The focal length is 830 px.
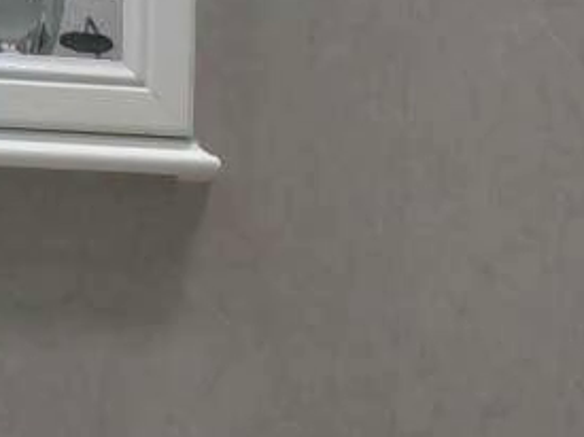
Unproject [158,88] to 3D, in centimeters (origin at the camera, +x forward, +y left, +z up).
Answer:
(55.2, 8.7, 8.5)

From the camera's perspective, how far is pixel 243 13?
0.664 meters

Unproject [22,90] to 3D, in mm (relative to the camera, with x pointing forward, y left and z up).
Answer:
(540, 171, 81)

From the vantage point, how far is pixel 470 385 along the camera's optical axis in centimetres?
68.4

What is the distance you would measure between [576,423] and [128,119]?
455 millimetres

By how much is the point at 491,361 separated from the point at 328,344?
14.3cm

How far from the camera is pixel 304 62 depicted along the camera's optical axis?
67.0cm

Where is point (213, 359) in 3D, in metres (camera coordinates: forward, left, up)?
(0.662, 0.063, -0.115)

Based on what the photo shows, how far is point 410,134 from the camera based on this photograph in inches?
26.74

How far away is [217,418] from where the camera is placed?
2.172 feet

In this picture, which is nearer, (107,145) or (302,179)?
(107,145)

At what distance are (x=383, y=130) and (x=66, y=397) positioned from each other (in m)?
0.333

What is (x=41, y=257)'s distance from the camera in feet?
2.118

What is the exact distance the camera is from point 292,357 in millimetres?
669

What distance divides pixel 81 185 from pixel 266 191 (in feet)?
0.472

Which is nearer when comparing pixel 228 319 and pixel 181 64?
pixel 181 64

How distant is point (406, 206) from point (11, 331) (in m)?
0.330

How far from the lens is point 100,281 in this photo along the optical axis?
0.651 m

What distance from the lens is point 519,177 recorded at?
68.9 cm

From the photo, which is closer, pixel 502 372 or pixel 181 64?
pixel 181 64

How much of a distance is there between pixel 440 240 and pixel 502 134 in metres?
0.103
